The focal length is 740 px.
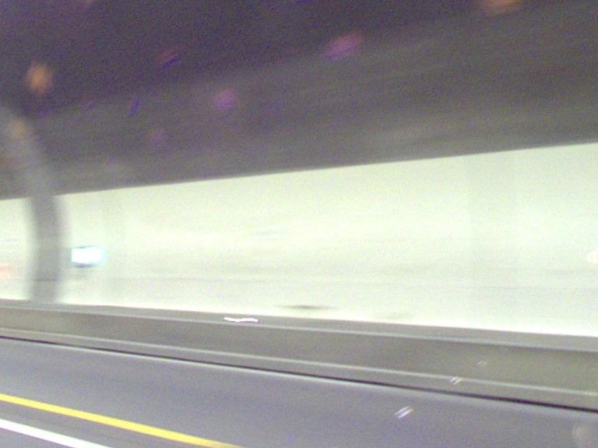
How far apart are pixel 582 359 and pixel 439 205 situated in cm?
342

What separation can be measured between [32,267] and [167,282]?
5.70 metres

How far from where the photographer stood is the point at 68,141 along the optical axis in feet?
58.6

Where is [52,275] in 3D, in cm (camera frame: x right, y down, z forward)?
(-696, 143, 2015)

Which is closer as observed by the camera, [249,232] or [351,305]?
[351,305]

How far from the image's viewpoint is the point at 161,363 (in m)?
9.83

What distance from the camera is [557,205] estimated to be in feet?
40.3

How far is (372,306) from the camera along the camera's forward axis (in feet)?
46.4

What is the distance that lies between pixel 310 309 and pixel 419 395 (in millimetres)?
7416

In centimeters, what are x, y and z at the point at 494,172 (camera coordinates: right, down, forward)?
(322, -84, 1272)

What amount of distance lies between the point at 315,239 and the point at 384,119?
2.94 meters

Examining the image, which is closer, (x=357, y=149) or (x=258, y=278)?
(x=357, y=149)

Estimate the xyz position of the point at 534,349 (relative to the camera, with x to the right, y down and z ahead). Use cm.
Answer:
(377, 197, 1228)

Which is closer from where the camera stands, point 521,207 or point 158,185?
point 521,207

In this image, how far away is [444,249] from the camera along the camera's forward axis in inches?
529

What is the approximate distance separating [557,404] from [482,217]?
252 inches

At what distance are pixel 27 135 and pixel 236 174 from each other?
6.46 m

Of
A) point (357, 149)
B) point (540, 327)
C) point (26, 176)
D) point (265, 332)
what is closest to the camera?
point (540, 327)

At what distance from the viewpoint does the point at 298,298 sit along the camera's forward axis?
1516 centimetres

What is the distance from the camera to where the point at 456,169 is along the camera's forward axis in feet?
42.8

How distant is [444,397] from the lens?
7502 mm

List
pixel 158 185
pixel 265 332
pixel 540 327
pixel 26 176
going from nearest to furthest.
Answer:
pixel 540 327, pixel 265 332, pixel 158 185, pixel 26 176

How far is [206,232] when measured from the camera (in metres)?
16.6
